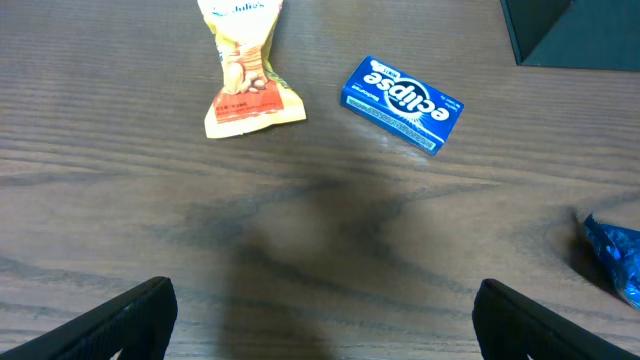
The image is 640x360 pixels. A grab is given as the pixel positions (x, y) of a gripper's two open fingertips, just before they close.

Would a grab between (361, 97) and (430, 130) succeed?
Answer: No

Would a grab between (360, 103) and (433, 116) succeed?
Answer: No

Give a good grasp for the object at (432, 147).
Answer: [[335, 98], [459, 121]]

